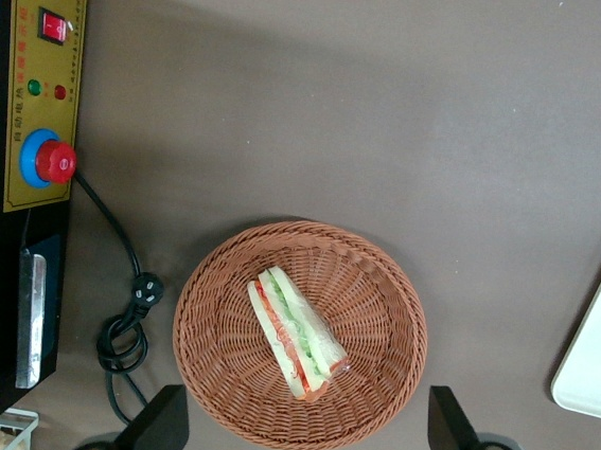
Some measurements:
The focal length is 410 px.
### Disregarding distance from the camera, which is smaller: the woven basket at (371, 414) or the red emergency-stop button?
The red emergency-stop button.

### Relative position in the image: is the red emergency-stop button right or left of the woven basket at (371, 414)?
Left.

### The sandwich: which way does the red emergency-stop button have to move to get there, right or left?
Right.

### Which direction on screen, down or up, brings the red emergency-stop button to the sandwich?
Down.

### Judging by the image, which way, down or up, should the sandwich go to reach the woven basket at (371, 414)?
Down.

